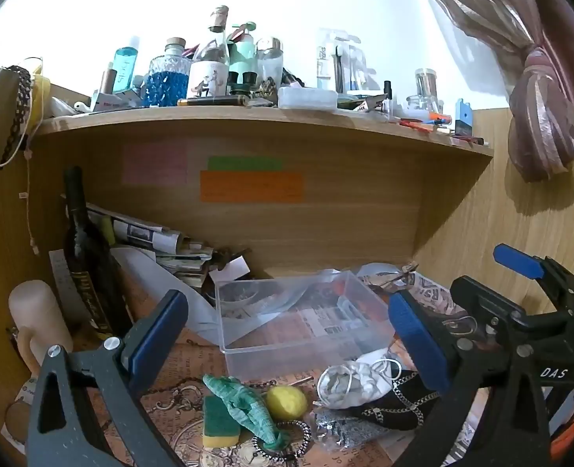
The point at [475, 339] appears at a camera distance of thirty-two centimetres.
Relative to the camera, the point at [418, 67] sits at a depth of forty-six centimetres.
Relative to the camera, the point at [389, 233] sits at a depth of fifty-six centimetres.
The scene depth at the point at [220, 106] is twenty-two centimetres.
